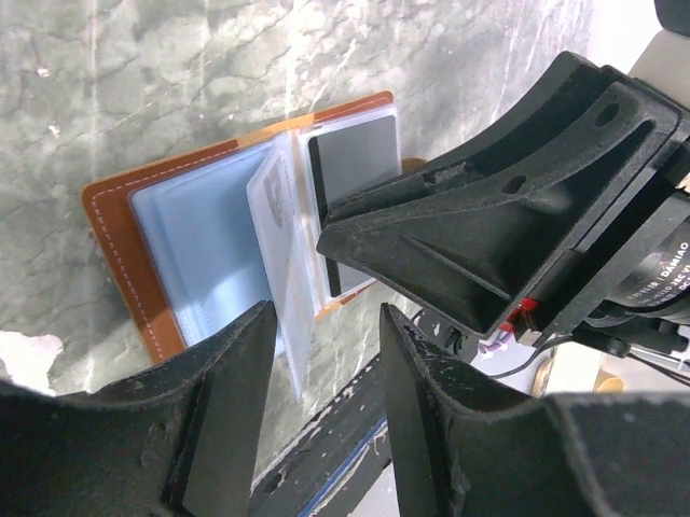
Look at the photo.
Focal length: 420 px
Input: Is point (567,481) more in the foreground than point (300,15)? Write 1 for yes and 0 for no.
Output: 1
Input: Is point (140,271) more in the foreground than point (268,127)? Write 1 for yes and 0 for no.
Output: 1
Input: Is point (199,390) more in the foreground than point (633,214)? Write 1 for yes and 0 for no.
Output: 1
